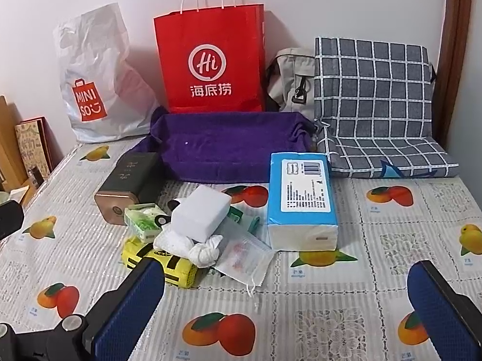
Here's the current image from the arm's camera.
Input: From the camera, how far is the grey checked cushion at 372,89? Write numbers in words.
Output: Fifty-nine centimetres
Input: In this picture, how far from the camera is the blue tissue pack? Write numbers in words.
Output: Thirty-six centimetres
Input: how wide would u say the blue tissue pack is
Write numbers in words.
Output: Nine centimetres
